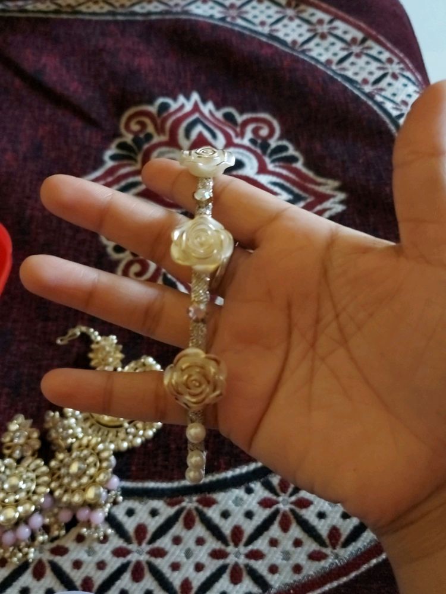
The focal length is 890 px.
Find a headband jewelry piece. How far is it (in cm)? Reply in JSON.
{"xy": [207, 269], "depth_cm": 31.7}
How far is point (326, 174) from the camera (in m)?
0.422
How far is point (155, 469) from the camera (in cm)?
35.9
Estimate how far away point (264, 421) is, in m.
0.314
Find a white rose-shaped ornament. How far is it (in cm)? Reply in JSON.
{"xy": [201, 244], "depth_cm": 31.5}
